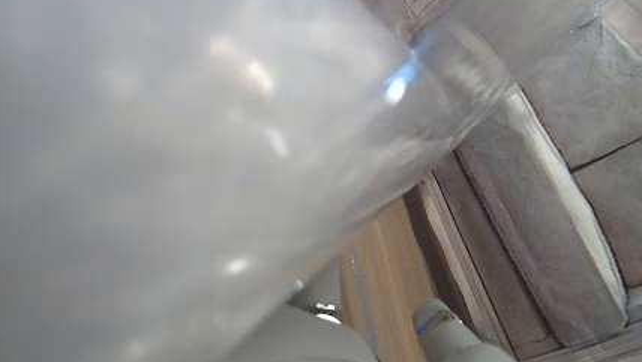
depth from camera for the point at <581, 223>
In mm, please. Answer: 453 mm
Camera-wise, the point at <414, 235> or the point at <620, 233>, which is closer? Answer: the point at <620, 233>
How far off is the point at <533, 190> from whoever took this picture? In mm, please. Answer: 489 mm
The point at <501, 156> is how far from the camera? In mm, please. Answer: 525 mm
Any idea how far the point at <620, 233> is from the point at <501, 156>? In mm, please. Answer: 170 mm
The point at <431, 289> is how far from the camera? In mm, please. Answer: 517 mm
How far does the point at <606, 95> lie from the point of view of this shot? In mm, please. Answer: 504 mm
